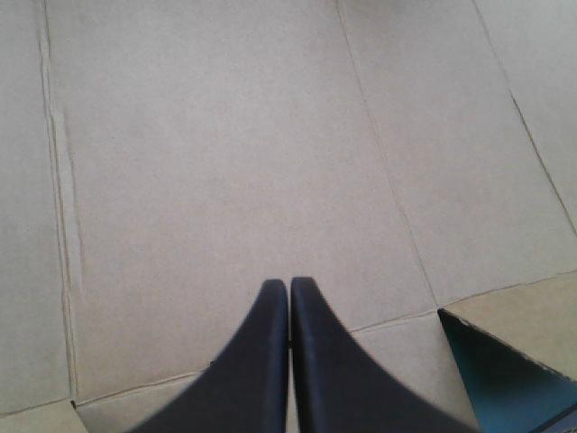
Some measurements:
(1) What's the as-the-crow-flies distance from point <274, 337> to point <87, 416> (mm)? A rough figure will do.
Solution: 176 mm
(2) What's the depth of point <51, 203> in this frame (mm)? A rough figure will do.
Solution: 259 mm
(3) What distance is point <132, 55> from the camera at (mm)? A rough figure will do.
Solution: 311 mm
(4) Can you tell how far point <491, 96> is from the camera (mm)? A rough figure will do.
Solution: 315 mm
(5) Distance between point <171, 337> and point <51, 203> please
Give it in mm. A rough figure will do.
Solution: 106 mm
